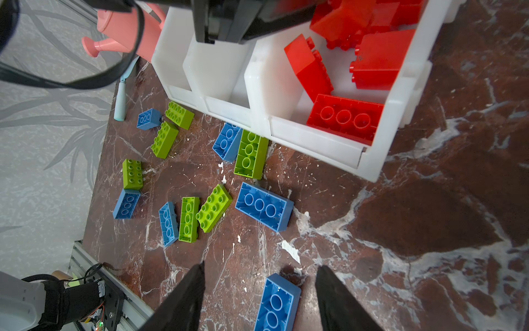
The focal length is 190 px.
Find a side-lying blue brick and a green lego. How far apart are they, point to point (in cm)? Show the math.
Side-lying blue brick: pixel (129, 197), depth ≈ 40.8 cm
Green lego: pixel (168, 133), depth ≈ 36.4 cm
Gap in the image plane ≈ 16.1 cm
Depth gap = 40.8 − 36.4 = 4.4 cm
Distance = √(gap in the image plane² + depth gap²) = √(16.1² + 4.4²) = 16.7 cm
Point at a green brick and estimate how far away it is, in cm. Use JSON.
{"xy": [252, 147], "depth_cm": 24.0}
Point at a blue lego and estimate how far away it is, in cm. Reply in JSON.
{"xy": [267, 207], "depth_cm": 20.6}
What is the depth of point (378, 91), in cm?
17.9
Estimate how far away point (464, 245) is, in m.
0.13
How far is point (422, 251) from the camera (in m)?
0.14
